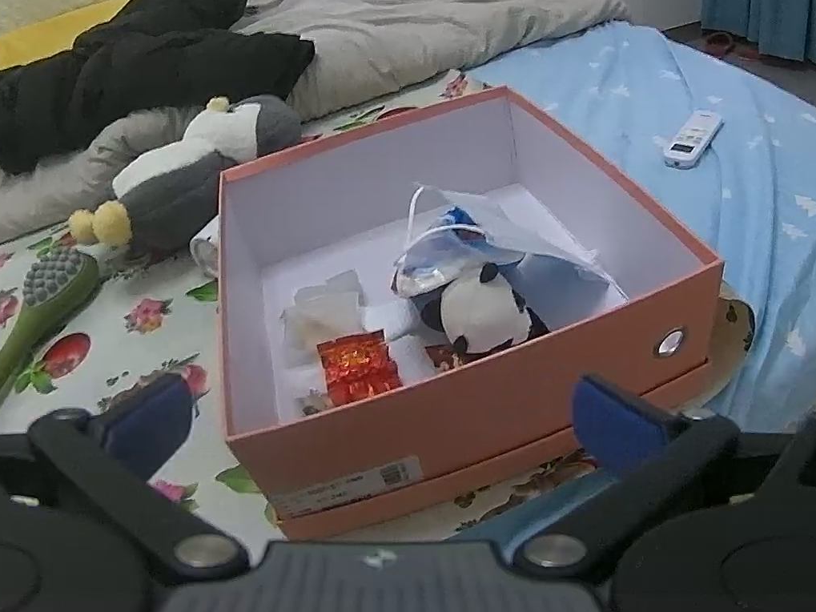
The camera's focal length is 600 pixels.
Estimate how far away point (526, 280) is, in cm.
41.3
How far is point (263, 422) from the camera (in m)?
0.383
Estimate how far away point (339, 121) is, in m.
0.891
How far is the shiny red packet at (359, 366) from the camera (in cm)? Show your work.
Real span ≈ 5.2 cm
Edges: (323, 376), (392, 358)
Span in pixels = sqrt((392 - 323)^2 + (376 - 358)^2) = 71 px
Distance = focal length * real span / span in pixels = 600 * 5.2 / 71 = 43.9 cm
